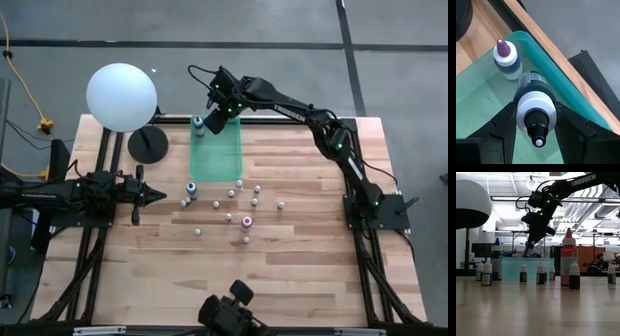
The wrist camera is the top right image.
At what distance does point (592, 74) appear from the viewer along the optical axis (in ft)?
2.049

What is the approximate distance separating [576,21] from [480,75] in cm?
119.8

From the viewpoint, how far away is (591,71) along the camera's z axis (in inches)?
24.69

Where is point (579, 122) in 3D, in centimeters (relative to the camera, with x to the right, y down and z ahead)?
(2.0, 2.0, 7.4)

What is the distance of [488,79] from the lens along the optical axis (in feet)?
0.853

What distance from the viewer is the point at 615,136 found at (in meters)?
0.064

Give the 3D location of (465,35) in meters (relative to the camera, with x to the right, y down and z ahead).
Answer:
(-0.143, -0.091, 0.275)

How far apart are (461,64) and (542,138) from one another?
245 mm

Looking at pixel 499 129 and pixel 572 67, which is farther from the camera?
pixel 572 67

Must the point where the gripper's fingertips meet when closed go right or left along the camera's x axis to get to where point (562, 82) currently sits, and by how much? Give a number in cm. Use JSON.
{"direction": "right", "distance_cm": 3.5}

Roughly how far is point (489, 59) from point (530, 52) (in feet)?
0.222

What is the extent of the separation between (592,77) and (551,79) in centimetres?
42.4

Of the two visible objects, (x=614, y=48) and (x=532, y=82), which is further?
(x=614, y=48)

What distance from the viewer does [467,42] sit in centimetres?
27.2

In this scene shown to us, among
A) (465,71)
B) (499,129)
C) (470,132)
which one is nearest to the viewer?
(499,129)

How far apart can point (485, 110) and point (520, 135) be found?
2.88 inches

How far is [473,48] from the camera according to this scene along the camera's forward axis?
27.1 centimetres

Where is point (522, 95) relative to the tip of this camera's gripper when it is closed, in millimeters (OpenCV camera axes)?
(-9, -9, -6)

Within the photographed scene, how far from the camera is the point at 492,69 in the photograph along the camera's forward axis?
10.23 inches

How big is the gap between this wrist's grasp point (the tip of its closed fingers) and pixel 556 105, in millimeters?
18

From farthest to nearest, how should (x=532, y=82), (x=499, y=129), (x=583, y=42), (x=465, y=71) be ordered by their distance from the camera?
(x=583, y=42) > (x=465, y=71) > (x=532, y=82) > (x=499, y=129)

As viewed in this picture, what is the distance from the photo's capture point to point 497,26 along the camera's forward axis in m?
0.282

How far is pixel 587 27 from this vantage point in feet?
4.097

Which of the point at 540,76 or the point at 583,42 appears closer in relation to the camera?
the point at 540,76

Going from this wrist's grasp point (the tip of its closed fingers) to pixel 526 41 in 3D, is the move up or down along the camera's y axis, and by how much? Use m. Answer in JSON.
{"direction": "up", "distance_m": 0.079}

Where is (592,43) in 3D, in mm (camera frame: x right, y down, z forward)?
(430, -309, 1221)

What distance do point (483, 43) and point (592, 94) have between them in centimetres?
21.9
